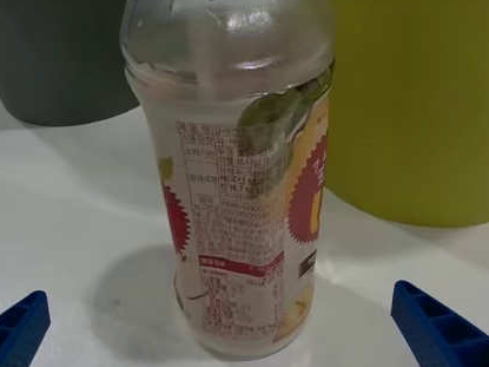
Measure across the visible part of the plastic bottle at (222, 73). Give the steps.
Physical size ~ 6.1 cm
Opposite edges: (126, 73), (331, 73)
Apparent size = 331 - 126 = 205 px
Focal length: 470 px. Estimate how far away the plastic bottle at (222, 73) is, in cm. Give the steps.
Distance from the camera = focal length * physical size / apparent size = 470 * 6.1 / 205 = 14.0 cm
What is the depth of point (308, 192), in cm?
16.6
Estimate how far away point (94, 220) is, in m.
0.294
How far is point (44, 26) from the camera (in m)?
0.319
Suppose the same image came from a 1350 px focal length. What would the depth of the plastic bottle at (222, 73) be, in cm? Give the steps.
Distance from the camera = focal length * physical size / apparent size = 1350 * 6.1 / 205 = 40.2 cm
